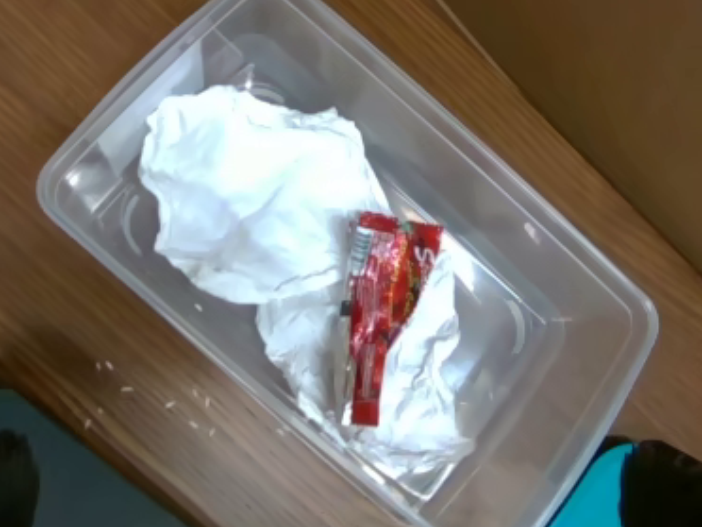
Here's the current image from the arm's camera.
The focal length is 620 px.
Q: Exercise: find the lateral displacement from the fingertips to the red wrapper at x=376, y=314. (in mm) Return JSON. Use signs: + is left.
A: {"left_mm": -27}
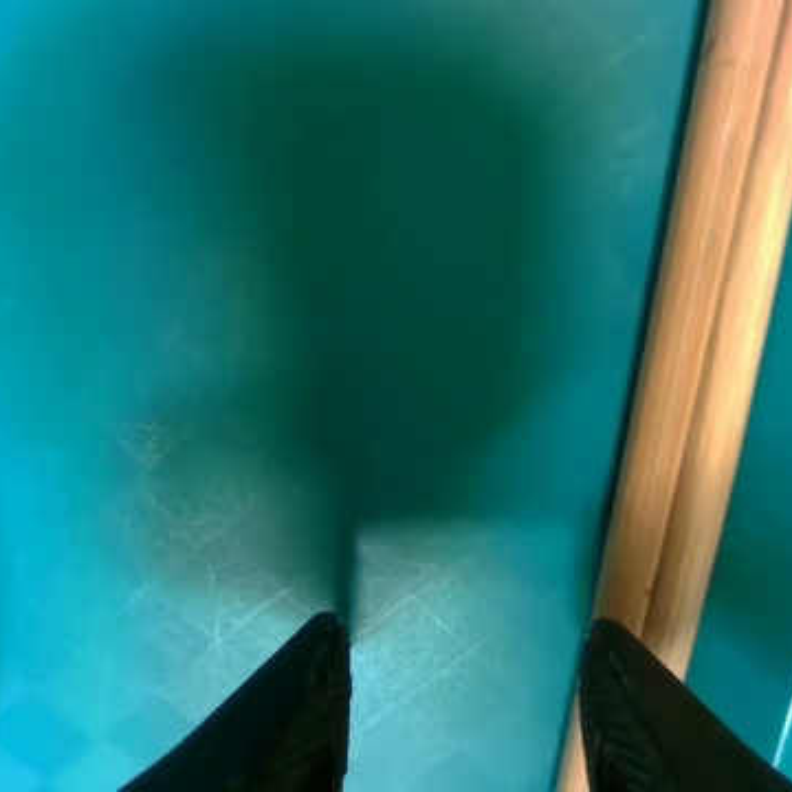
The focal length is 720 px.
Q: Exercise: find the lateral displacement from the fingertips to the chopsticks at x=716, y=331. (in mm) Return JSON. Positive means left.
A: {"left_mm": -31}
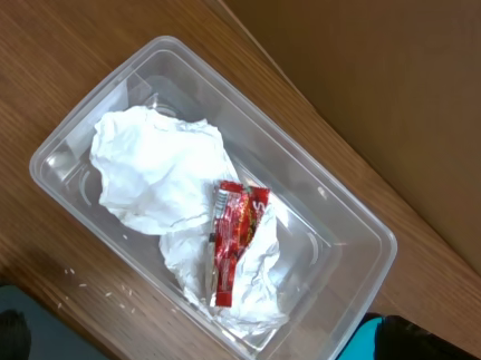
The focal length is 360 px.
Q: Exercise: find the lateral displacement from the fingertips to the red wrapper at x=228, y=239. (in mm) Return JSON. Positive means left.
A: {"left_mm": -25}
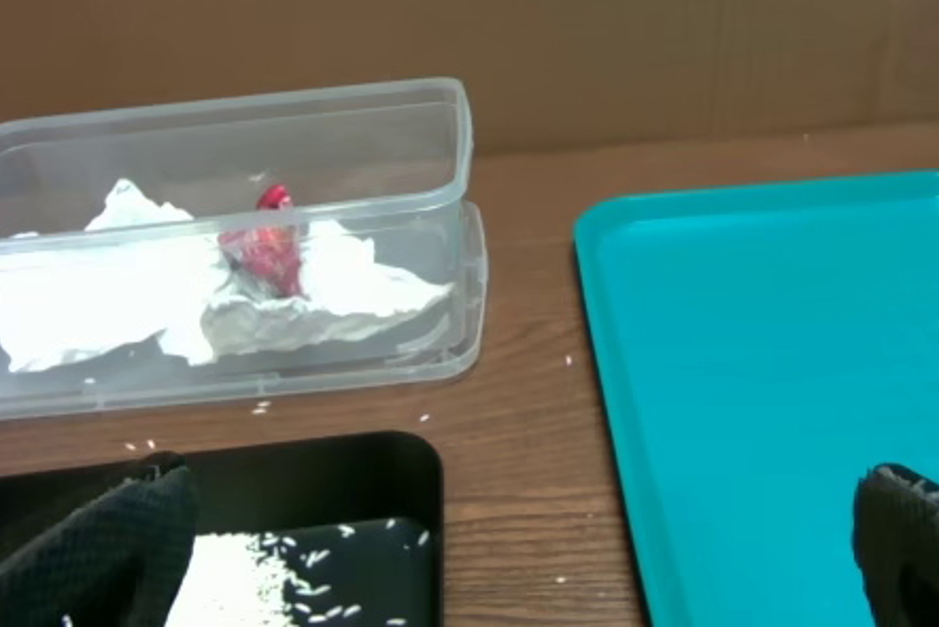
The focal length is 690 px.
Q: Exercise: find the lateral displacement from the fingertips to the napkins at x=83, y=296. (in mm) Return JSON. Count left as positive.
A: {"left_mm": 221}
